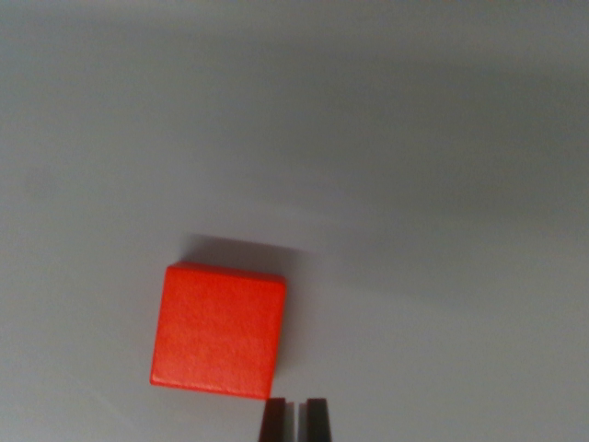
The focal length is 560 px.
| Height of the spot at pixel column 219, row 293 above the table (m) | 0.021 |
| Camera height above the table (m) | 0.222 |
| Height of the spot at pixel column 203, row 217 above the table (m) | 0.000 |
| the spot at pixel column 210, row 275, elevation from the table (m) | 0.021 |
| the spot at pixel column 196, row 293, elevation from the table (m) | 0.021 |
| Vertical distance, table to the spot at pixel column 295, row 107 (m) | 0.000 |
